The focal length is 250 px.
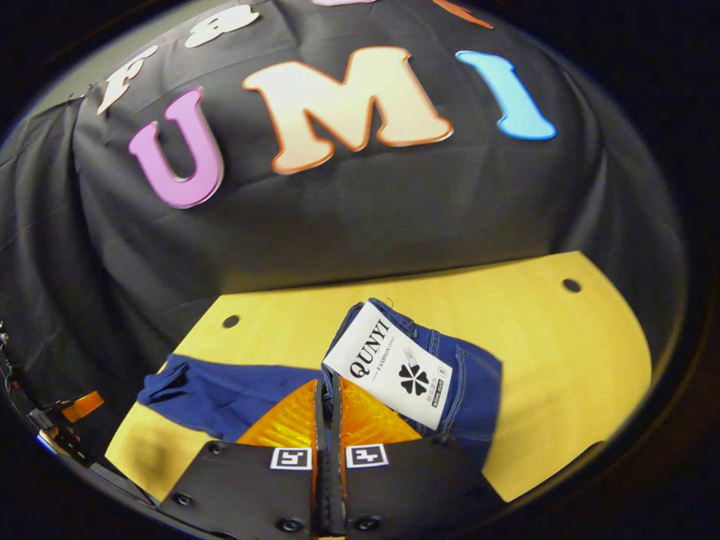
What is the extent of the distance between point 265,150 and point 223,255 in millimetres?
320

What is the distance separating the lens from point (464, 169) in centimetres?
42.4

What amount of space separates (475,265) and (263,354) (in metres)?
0.545

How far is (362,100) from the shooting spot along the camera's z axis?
348 mm

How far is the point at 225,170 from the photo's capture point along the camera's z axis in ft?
1.362

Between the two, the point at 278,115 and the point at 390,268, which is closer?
the point at 278,115

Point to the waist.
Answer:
(346, 324)

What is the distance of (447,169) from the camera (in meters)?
0.428

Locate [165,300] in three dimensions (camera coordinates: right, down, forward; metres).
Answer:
(-0.613, 0.108, 0.583)

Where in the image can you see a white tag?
[397,364]

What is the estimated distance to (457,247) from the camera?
531mm

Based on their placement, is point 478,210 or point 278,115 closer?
point 278,115

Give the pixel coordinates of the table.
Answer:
(558,353)

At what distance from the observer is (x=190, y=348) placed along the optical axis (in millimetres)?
466

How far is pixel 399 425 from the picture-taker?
0.083 metres

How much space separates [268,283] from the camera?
0.609 metres

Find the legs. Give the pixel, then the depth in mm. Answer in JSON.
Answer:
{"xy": [220, 391], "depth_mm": 337}

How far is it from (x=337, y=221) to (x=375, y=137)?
0.212 m

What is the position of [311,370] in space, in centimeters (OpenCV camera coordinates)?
(-7.9, 19.7, 38.2)

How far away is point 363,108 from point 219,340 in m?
0.655

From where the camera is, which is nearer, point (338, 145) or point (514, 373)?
point (514, 373)
